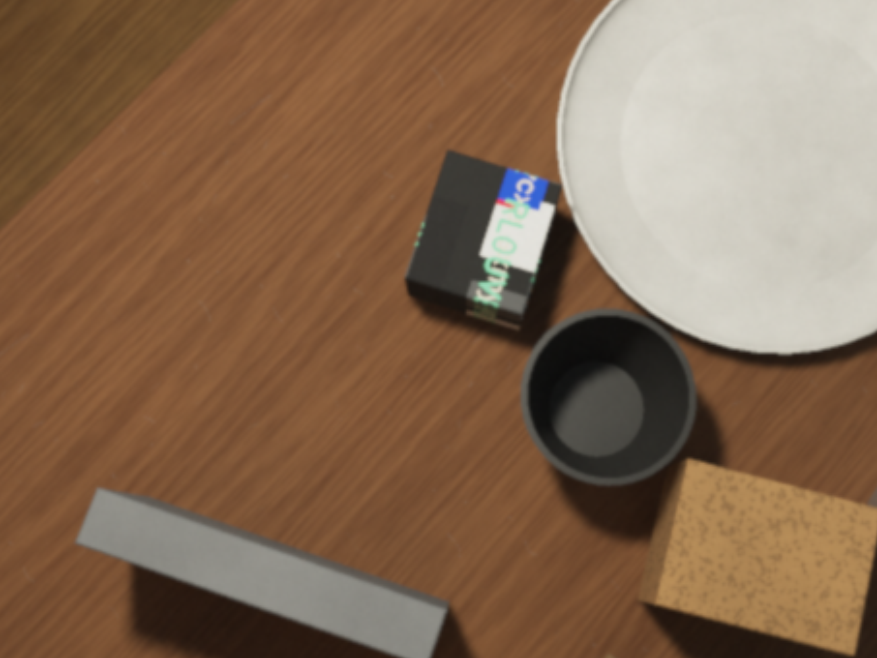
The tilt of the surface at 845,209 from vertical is 90 degrees.
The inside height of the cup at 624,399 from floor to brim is 6 cm.
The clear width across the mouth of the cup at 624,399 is 7 cm.
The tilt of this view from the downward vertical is 9 degrees.
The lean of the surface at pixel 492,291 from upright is 89 degrees.
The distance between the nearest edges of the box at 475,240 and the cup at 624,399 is 2 cm.
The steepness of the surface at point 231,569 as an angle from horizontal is 0 degrees.
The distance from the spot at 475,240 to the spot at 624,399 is 11 cm.
